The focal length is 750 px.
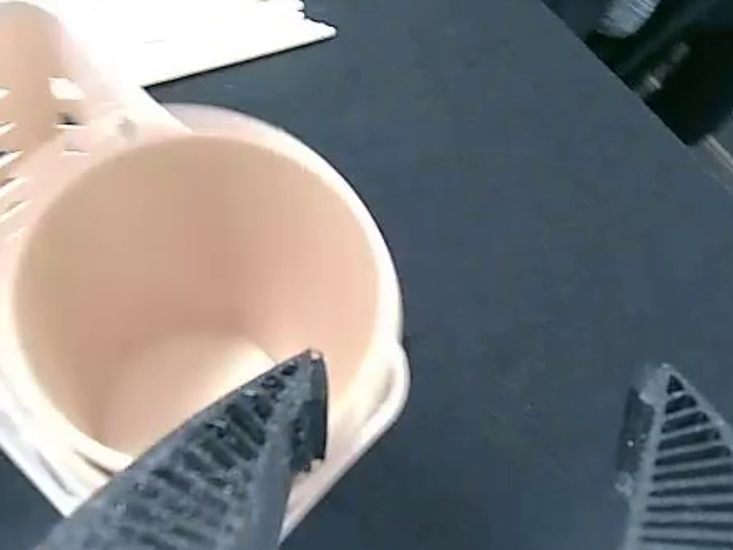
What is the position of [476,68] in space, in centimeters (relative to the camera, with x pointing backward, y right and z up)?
(-43.6, 6.4, 12.0)

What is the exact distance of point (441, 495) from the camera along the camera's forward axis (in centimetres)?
33.3

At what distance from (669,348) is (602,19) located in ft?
1.637

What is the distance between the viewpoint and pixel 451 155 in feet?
1.332

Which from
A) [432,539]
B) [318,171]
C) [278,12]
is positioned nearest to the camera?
[318,171]

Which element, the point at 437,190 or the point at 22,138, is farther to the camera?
the point at 437,190

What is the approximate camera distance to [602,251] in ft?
1.350

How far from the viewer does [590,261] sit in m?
0.407

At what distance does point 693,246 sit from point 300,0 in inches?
10.39

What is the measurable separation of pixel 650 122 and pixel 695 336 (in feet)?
0.450

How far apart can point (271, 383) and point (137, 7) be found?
32.1 cm

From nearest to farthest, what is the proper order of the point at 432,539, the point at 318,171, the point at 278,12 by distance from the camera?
the point at 318,171 < the point at 432,539 < the point at 278,12

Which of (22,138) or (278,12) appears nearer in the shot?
(22,138)

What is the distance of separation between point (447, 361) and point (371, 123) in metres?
0.133

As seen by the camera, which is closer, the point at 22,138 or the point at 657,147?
the point at 22,138

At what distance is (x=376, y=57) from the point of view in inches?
16.42

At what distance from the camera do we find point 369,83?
0.409 metres

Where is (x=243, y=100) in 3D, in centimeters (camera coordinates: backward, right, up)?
(-38.2, -6.3, 8.9)

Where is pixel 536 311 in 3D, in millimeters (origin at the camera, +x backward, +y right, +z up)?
(-384, 86, -19)

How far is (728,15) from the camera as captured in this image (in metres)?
0.865

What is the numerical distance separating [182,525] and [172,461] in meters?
0.012

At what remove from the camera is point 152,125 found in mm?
188

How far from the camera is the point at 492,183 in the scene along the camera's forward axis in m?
0.407
